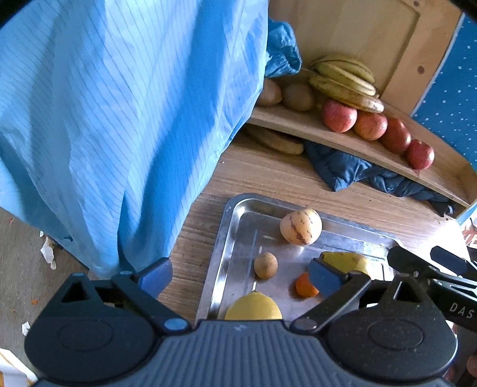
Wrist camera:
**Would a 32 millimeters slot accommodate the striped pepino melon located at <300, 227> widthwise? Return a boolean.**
False

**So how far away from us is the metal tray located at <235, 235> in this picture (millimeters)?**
About 245 millimeters.

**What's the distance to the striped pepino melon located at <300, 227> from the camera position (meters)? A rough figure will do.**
About 0.22 meters.

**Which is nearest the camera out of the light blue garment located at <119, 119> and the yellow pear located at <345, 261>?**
The light blue garment.

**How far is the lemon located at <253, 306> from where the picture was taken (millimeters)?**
About 161 millimeters.

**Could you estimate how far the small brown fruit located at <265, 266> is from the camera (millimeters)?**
About 213 millimeters.

